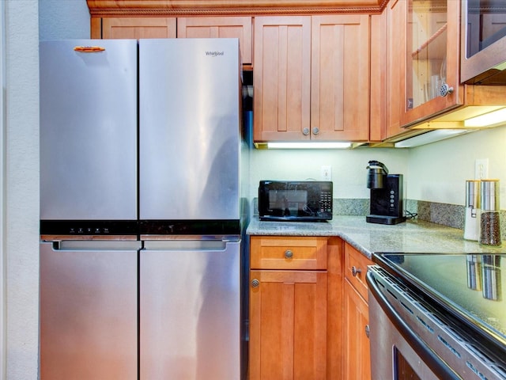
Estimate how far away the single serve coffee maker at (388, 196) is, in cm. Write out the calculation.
Endpoints: (382, 162), (382, 224)
Physical span ≈ 33.9 cm
Span in pixels = 224 - 162 = 62 px
Focal length ≈ 270 px
Depth = focal length × physical span / span in pixels = 270 × 33.9 / 62 = 147.6 cm
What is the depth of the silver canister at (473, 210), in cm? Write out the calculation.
Endpoints: (473, 179), (471, 240)
Physical span ≈ 24.2 cm
Span in pixels = √((473 - 471)² + (240 - 179)²) = 61 px
Depth = focal length × physical span / span in pixels = 270 × 24.2 / 61 = 107.1 cm
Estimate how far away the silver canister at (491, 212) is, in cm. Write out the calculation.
Endpoints: (490, 179), (490, 245)
Physical span ≈ 24.3 cm
Span in pixels = 245 - 179 = 66 px
Depth = focal length × physical span / span in pixels = 270 × 24.3 / 66 = 99.4 cm
